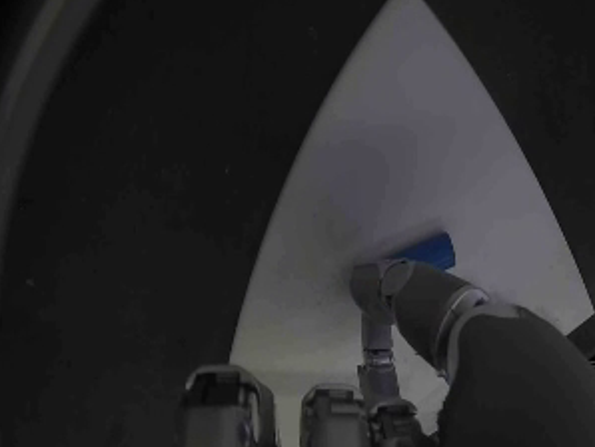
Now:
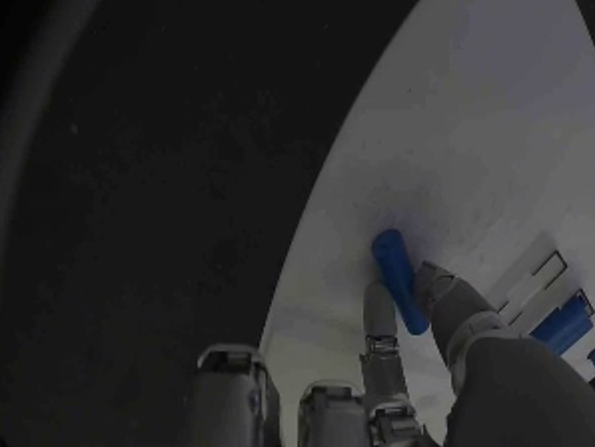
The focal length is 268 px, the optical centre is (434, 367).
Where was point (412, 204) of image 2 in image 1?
[331, 289]
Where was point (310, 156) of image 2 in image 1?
[238, 275]
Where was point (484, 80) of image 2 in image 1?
[383, 185]
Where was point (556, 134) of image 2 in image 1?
[465, 206]
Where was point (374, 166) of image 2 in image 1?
[293, 272]
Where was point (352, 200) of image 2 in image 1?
[280, 298]
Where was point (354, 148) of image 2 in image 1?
[273, 265]
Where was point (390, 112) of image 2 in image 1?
[298, 233]
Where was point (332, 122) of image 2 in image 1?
[250, 249]
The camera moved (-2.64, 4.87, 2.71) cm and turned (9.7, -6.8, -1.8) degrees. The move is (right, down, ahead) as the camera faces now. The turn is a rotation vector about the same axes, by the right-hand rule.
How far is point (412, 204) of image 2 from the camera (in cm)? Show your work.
Match in image 1: (331, 289)
Lens distortion: too large to triangulate
Depth ≈ 11.3 cm
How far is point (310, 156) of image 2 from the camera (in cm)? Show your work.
Match in image 1: (238, 275)
Lens distortion: too large to triangulate
Depth ≈ 8.7 cm
